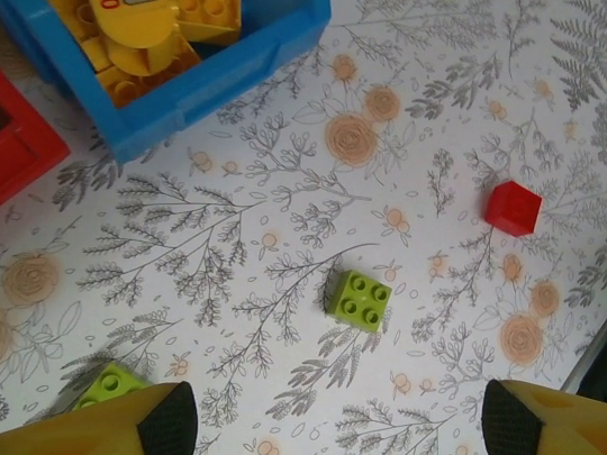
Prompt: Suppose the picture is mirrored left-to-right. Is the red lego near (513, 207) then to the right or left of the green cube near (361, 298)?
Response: left

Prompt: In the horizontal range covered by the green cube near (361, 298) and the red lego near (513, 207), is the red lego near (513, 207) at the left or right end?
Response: right

